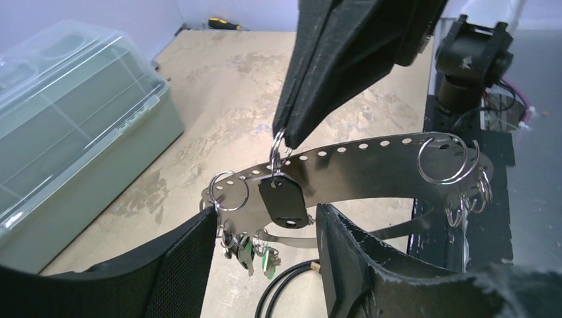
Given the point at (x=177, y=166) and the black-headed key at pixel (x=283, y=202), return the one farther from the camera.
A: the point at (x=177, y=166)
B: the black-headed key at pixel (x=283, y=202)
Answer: A
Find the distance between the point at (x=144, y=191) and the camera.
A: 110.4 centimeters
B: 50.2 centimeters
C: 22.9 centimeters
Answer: B
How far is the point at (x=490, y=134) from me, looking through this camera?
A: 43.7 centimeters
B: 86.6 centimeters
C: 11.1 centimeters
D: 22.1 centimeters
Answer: A
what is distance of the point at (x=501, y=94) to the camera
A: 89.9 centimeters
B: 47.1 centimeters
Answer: B
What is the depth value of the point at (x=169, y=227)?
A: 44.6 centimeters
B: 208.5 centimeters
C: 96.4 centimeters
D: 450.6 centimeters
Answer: A
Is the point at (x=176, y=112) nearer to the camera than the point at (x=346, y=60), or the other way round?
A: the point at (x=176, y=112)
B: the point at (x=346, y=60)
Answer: B
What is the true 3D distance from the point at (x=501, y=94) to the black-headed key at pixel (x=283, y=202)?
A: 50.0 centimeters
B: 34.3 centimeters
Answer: A
